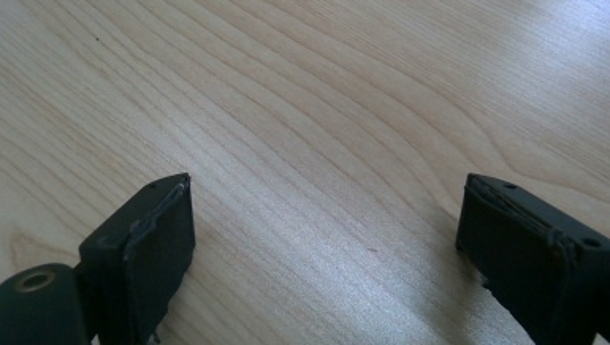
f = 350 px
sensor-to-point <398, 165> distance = 12 cm.
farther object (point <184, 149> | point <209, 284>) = Point <184, 149>.
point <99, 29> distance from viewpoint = 15 cm.
